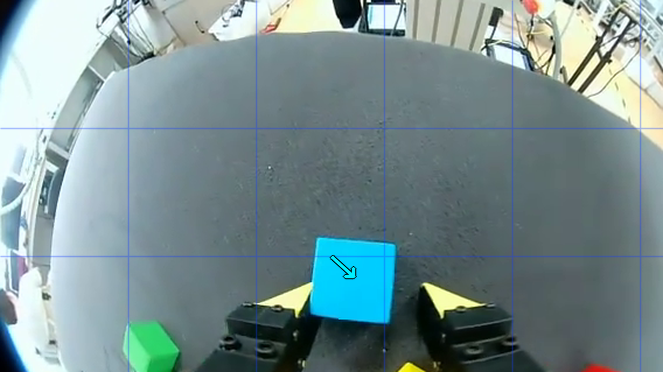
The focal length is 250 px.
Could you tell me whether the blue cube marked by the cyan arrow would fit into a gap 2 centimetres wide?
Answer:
No.
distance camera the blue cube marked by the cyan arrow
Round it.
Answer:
9 centimetres.
